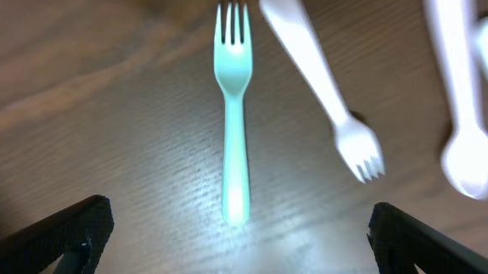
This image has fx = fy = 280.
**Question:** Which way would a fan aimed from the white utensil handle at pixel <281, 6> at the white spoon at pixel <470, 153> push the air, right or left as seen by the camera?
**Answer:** right

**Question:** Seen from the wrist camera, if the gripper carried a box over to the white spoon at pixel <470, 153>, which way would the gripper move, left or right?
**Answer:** right

